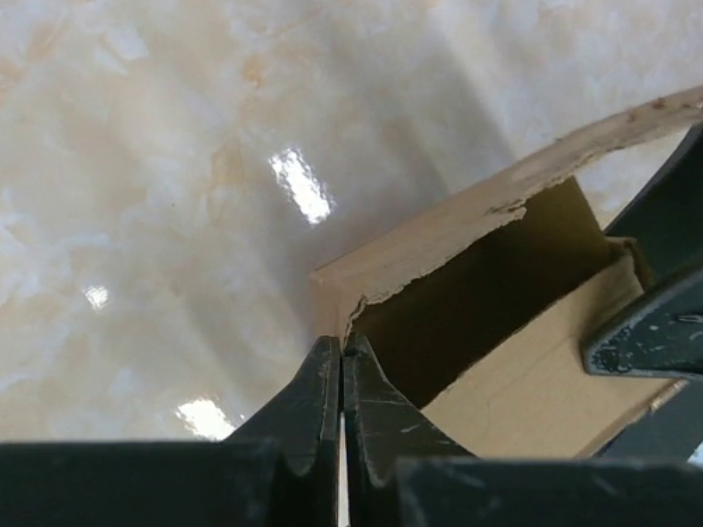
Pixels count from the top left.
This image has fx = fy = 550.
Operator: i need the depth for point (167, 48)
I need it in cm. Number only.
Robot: 24.4
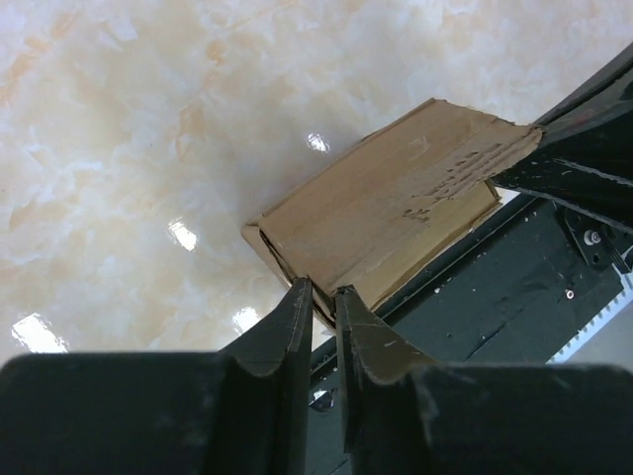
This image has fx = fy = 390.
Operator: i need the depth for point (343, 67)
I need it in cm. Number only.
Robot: 27.8
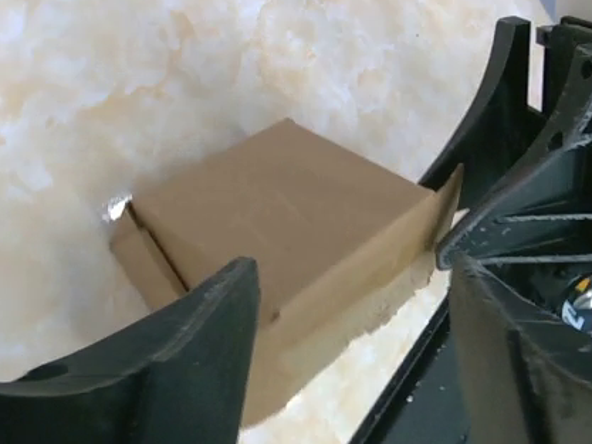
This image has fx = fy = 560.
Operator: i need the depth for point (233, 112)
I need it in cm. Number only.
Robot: 36.8
